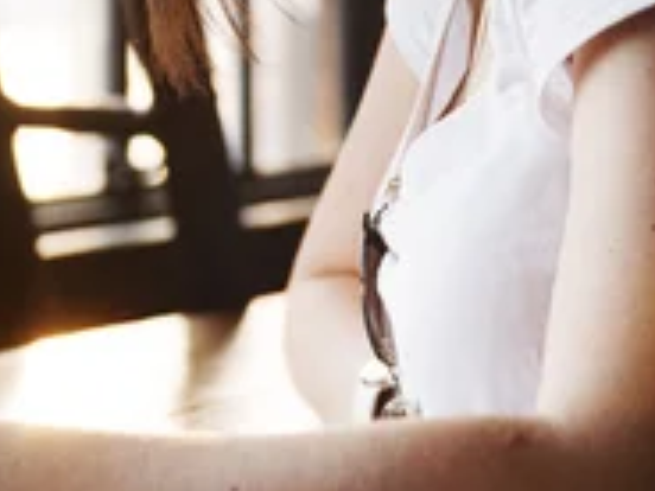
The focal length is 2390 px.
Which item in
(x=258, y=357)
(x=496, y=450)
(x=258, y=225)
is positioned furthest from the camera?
(x=258, y=225)

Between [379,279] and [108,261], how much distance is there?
163 centimetres

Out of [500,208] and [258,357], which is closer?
[500,208]

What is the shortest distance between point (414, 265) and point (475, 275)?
56 millimetres

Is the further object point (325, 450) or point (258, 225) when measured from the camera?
point (258, 225)

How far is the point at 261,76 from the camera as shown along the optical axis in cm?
357

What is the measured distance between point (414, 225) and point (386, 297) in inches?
2.9

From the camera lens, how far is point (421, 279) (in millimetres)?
1200

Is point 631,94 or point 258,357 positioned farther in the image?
point 258,357

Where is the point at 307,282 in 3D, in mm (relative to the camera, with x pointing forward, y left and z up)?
(1721, 14, -27)

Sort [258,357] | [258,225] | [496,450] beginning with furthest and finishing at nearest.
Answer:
[258,225] > [258,357] > [496,450]

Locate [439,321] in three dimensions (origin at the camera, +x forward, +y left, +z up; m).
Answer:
(1.18, -0.05, -0.04)

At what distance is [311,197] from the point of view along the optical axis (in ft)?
11.8

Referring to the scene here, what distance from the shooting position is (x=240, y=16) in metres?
1.55

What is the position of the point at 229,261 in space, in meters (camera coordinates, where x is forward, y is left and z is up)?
(2.42, 0.10, -0.02)

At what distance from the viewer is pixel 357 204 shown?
1691 mm

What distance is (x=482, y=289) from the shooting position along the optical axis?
1.16m

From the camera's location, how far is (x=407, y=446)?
3.28 feet

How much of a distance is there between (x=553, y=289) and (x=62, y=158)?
2100 millimetres

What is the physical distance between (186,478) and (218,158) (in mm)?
1434

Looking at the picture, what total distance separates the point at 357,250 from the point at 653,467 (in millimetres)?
734

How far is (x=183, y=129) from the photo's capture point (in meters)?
2.39

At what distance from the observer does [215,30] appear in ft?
5.29
